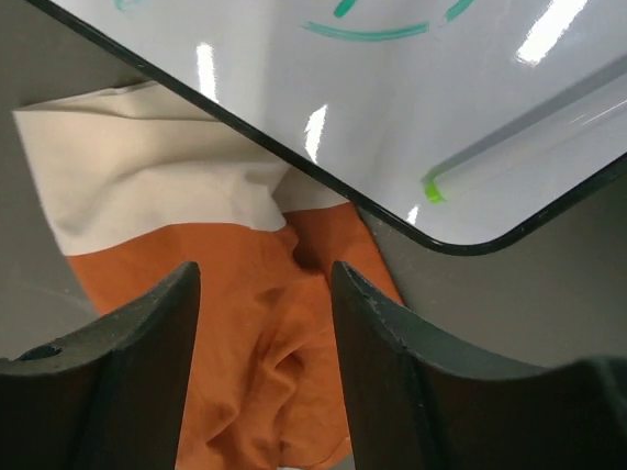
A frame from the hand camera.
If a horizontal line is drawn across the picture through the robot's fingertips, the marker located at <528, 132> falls above it.
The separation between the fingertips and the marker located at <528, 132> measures 91 mm.
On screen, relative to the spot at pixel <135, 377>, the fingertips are higher.
